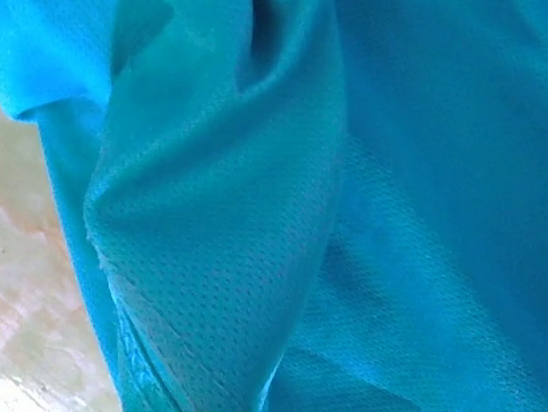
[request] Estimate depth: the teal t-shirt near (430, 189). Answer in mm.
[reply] It's 141 mm away.
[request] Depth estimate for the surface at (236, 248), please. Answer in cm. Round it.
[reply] The surface at (236, 248) sits about 9 cm away.
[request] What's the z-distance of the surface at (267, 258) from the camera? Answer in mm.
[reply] Roughly 91 mm.
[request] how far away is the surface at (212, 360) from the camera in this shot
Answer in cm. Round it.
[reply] Approximately 8 cm.
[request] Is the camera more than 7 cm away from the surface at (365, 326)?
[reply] yes
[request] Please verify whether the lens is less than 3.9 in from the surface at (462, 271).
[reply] no
